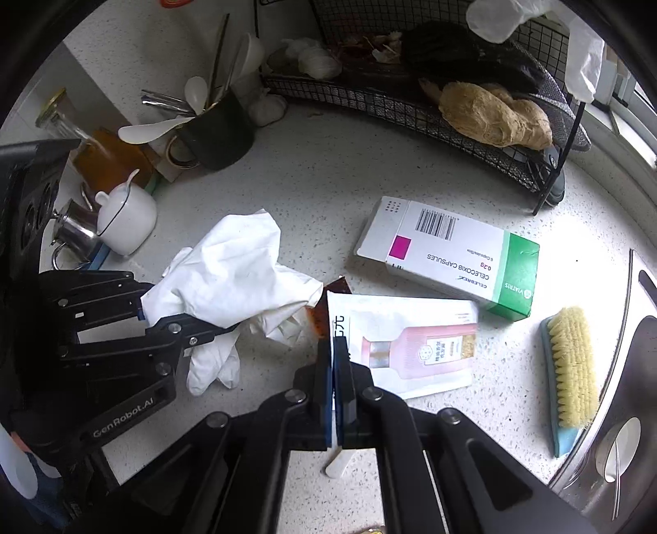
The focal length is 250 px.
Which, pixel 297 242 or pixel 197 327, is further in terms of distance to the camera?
pixel 297 242

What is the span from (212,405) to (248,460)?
0.17 m

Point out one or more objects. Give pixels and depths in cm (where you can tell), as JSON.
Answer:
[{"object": "brown sauce packet", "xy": [320, 312]}, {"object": "black wire rack", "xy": [411, 103]}, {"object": "white capsule box", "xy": [448, 255], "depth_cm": 15.4}, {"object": "yellow scrub brush", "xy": [573, 370]}, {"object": "steel sink", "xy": [632, 390]}]

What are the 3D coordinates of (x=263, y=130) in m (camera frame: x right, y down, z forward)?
(-0.097, -0.214, 0.303)

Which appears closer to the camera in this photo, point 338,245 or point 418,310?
point 418,310

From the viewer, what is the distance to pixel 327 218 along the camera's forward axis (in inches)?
8.50

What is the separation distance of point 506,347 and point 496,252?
0.07 m

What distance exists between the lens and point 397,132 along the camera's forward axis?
24.0 cm

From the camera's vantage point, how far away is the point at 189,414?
178 millimetres

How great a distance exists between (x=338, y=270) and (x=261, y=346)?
0.281ft

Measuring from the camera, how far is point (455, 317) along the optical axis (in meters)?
0.14

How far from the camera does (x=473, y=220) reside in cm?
15.8

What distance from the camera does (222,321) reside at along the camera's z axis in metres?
0.13

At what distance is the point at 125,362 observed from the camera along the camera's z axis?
77mm

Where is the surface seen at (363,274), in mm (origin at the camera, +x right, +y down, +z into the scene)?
(25, -4, 189)

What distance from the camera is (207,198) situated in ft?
0.89

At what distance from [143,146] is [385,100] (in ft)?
1.21

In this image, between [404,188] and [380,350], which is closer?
[380,350]
